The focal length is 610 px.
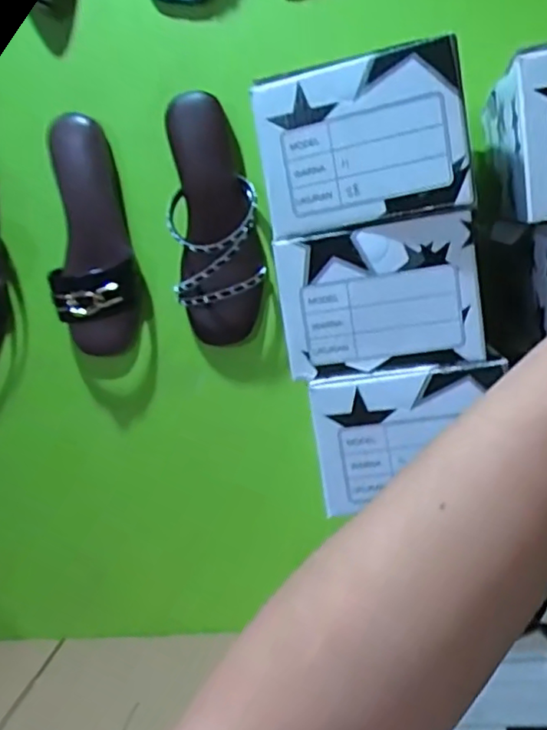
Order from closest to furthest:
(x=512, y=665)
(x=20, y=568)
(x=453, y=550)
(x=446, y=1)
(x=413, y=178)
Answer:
(x=453, y=550) < (x=413, y=178) < (x=512, y=665) < (x=446, y=1) < (x=20, y=568)

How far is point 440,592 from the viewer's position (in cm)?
19.8

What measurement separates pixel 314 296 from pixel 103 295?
31.1cm

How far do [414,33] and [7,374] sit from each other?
566 millimetres

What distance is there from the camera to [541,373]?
22.1cm

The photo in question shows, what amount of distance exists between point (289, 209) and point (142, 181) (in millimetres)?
354

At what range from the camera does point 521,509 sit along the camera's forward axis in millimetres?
202

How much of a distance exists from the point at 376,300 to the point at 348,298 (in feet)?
0.06

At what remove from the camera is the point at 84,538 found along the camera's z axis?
3.212ft

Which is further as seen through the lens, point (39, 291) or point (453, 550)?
point (39, 291)

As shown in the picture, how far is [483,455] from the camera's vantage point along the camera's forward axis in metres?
0.22

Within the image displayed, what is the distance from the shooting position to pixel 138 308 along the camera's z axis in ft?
2.20

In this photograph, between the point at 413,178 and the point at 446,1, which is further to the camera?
the point at 446,1

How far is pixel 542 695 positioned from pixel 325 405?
250mm

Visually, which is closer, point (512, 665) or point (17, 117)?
point (512, 665)

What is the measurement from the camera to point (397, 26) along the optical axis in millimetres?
582

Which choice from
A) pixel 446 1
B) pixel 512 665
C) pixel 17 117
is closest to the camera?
pixel 512 665

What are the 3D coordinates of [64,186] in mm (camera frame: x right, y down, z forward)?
(-209, -179, 615)

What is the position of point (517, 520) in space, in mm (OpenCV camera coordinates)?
(80, 51, 201)

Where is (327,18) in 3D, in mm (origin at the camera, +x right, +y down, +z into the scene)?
(52, -334, 591)

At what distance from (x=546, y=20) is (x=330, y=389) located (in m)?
0.45

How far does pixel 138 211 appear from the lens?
0.67m

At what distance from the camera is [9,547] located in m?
0.88
